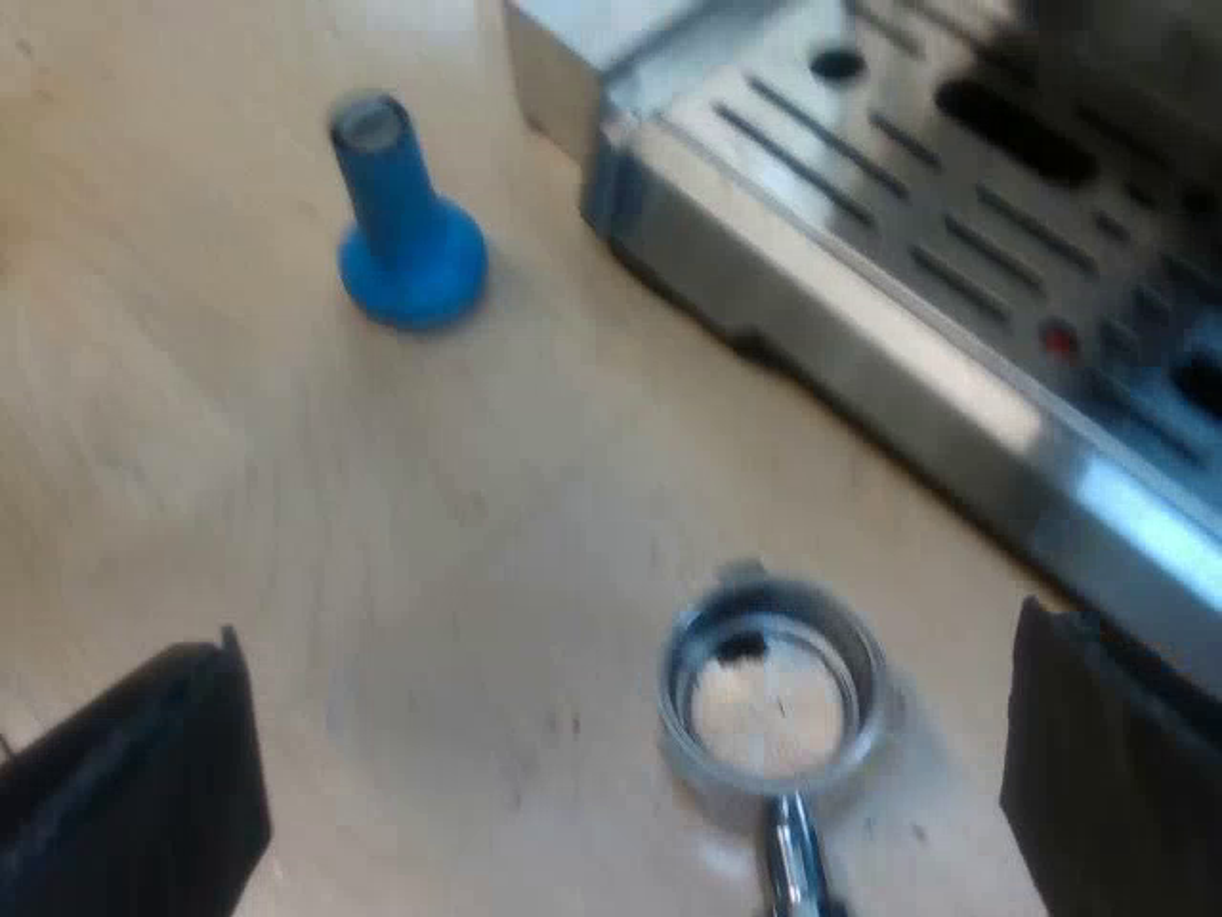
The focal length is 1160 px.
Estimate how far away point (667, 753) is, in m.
0.330
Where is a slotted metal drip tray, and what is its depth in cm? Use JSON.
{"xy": [917, 249], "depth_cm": 34.2}
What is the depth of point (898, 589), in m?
0.352
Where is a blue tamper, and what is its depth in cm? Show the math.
Location: (401, 199)
Edge pixels: (401, 103), (418, 331)
Size in the image = √((418 − 401)² + (331 − 103)²) = 229 px
True size ≈ 7.8 cm
Depth = focal length × true size / size in the image = 1160 × 7.8 / 229 = 39.5 cm
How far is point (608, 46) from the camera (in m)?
0.392
